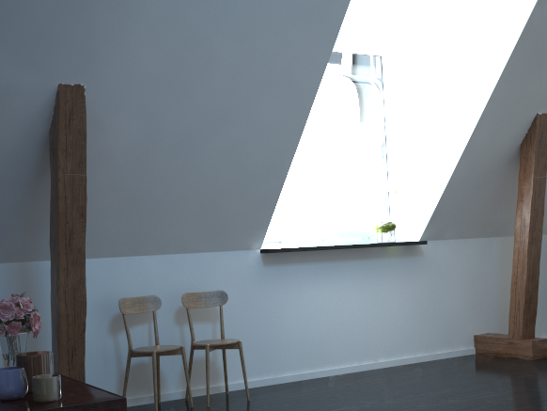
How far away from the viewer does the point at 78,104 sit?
4457 millimetres

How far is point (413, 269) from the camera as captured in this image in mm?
6514

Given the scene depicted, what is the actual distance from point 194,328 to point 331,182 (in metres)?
17.2

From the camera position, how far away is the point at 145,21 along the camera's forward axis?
4.39 m

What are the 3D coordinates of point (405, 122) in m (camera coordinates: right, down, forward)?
(1.06, -0.66, 6.69)

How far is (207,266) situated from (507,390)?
6.89 feet

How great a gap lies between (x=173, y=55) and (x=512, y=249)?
3787 mm

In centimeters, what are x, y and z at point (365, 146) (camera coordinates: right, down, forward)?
(252, -162, 2291)

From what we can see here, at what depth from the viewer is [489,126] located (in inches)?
239

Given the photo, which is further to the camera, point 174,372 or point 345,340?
point 345,340

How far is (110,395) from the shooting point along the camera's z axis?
2.80 meters

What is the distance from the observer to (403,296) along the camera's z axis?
6448 millimetres

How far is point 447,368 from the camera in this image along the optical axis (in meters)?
6.10

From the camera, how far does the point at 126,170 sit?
4925 mm

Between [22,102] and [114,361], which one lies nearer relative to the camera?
[22,102]

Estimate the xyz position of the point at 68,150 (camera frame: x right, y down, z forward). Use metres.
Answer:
(-1.08, -0.29, 4.46)

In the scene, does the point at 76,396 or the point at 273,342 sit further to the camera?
the point at 273,342

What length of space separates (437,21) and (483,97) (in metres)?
0.74

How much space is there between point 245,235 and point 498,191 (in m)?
2.21

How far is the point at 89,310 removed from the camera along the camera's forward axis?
519 cm

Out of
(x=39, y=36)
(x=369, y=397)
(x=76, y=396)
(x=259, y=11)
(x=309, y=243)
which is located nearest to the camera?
(x=76, y=396)

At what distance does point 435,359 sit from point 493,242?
1.16 metres

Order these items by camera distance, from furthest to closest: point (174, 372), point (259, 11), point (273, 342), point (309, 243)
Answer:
point (309, 243) → point (273, 342) → point (174, 372) → point (259, 11)
